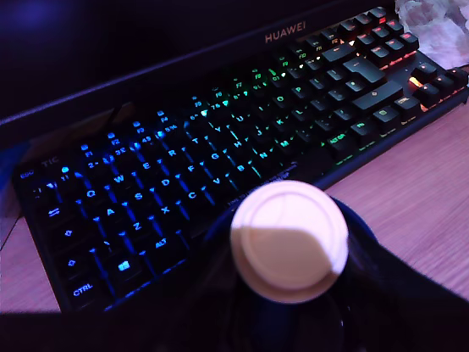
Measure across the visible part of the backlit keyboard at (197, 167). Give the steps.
Physical size ~ 33.8 cm
Edges: (39, 251), (417, 51)
Size in the image = sqrt((417 - 39)**2 + (251 - 51)**2) = 428 px
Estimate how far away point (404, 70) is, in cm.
34.0
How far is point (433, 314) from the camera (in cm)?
7.0
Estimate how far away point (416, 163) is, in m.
0.315
